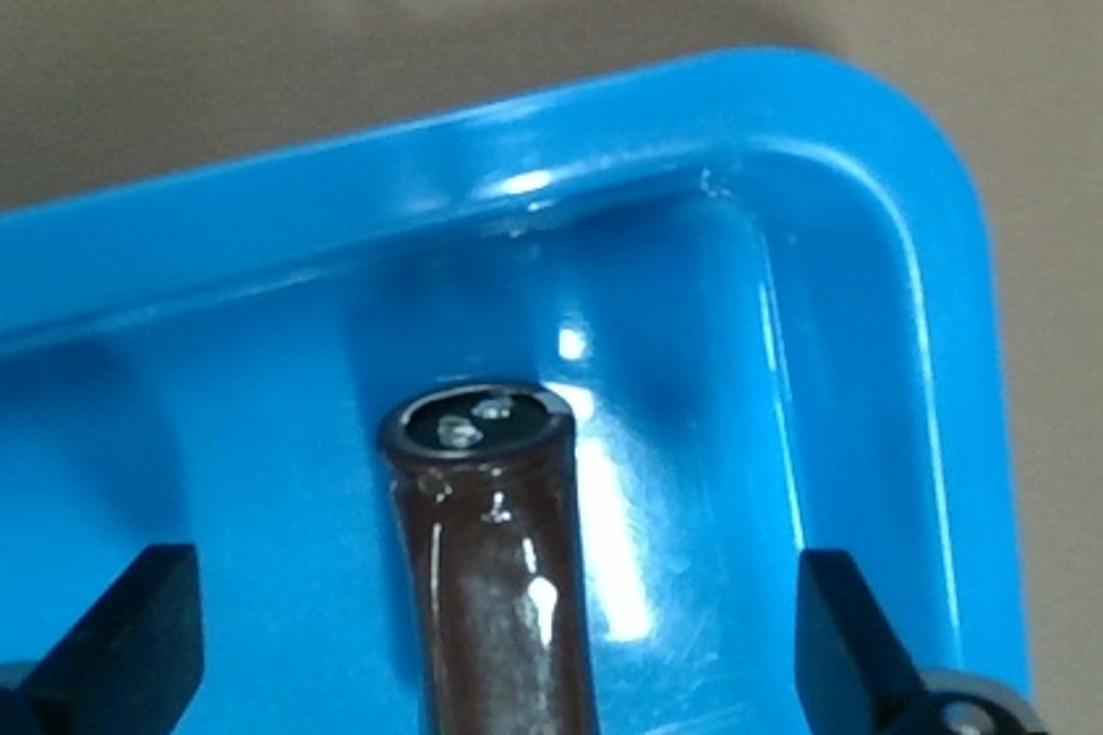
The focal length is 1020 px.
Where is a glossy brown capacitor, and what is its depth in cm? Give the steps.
Location: (497, 629)
Endpoints: (415, 610), (585, 597)
Span in the image = √((585 − 415)² + (610 − 597)²) = 170 px
Actual span ≈ 2.5 cm
Distance from the camera = focal length × actual span / span in the image = 1020 × 2.5 / 170 = 15.0 cm
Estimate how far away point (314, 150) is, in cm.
12.2
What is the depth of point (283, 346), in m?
0.157
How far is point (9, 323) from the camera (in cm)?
11.9
